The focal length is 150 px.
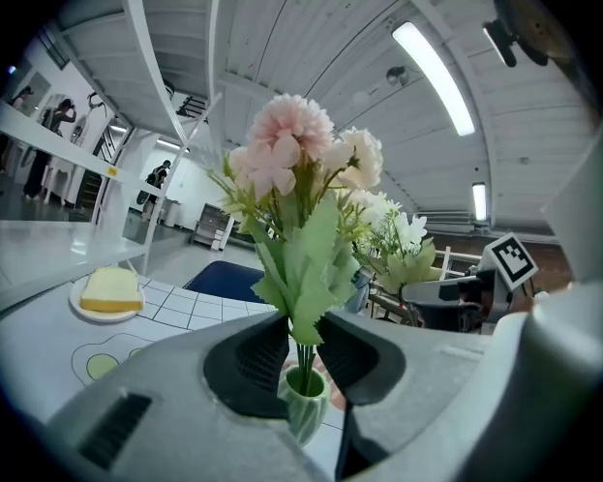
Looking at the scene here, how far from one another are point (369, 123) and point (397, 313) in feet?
8.524

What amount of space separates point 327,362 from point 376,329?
5.1 cm

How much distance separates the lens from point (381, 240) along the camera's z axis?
24.7 centimetres

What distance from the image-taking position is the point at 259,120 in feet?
0.290

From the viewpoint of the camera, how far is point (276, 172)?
95 millimetres

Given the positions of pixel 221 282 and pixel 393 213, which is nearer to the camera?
pixel 393 213

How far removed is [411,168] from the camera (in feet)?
7.050

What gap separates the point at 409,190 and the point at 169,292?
395.4 centimetres

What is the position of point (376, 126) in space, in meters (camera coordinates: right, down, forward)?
(1.100, -1.669, 1.651)

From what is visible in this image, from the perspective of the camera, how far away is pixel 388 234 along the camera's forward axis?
241 mm

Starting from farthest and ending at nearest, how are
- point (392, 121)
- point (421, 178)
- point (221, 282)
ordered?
point (421, 178) > point (392, 121) > point (221, 282)

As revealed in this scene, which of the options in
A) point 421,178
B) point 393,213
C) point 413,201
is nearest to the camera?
point 393,213

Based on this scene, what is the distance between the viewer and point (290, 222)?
10.1 centimetres

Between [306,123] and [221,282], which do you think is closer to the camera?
[306,123]

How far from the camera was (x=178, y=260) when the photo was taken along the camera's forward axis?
8.384 ft

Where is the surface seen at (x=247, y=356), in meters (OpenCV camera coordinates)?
(-0.029, 0.062, 0.064)

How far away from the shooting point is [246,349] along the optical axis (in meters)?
0.064

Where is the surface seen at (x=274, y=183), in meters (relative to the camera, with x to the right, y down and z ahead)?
(-0.019, -0.040, 0.097)

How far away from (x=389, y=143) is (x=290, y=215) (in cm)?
274.4

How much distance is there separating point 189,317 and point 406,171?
3387 mm

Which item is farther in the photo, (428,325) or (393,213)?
(393,213)

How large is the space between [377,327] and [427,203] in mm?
4302

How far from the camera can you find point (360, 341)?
0.217ft
